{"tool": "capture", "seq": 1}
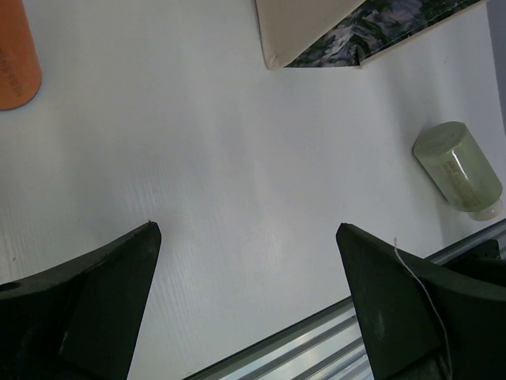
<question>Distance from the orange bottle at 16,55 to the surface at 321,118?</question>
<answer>28.7 centimetres</answer>
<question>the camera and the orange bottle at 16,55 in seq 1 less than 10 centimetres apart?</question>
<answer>nope</answer>
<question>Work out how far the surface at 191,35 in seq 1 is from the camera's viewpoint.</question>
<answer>28.5 centimetres</answer>
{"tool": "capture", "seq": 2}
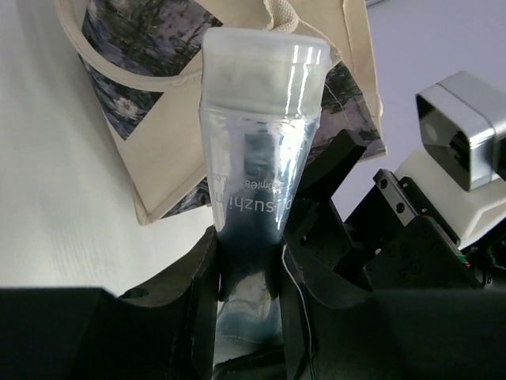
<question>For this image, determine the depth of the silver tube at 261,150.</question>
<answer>10.7 centimetres</answer>
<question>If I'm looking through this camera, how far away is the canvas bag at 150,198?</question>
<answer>39.2 centimetres</answer>
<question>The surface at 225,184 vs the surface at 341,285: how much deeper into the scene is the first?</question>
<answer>3.7 centimetres</answer>
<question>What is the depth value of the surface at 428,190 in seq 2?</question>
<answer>16.7 centimetres</answer>
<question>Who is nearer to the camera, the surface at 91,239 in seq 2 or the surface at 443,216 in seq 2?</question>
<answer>the surface at 443,216 in seq 2</answer>
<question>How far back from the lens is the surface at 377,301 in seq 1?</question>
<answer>10.6 centimetres</answer>
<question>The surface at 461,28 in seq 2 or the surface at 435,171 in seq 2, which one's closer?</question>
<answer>the surface at 435,171 in seq 2</answer>
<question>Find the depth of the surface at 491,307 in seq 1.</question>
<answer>5.6 centimetres</answer>
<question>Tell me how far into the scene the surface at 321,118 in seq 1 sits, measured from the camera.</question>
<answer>36.1 centimetres</answer>
